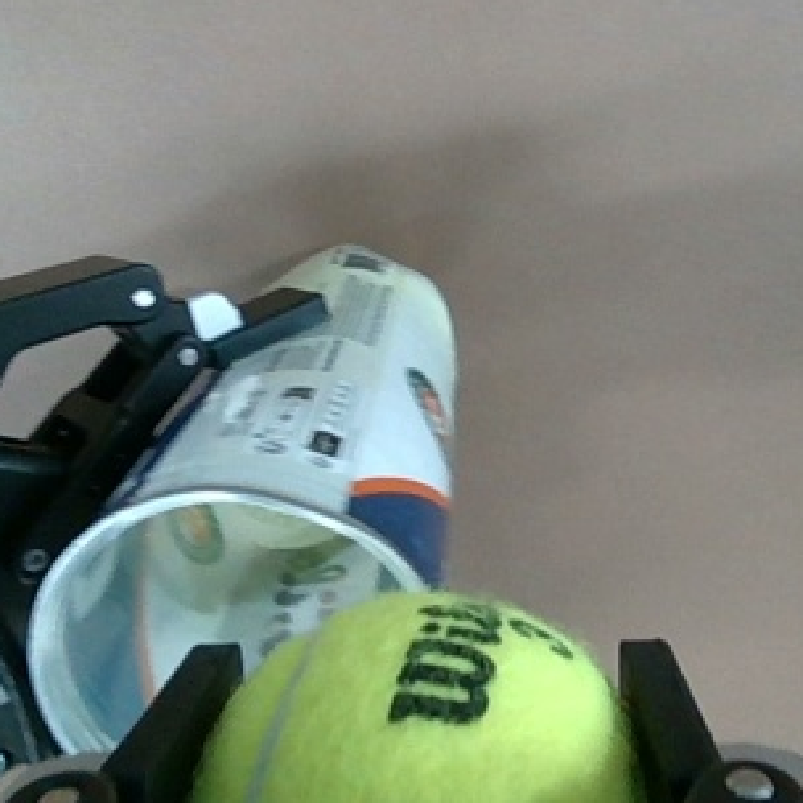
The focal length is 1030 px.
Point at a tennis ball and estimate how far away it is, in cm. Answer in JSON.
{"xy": [418, 775], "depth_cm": 11.2}
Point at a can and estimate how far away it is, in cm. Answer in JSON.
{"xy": [289, 503], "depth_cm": 20.7}
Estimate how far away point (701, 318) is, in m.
0.41
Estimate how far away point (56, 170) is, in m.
0.40
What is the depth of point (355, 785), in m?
0.11
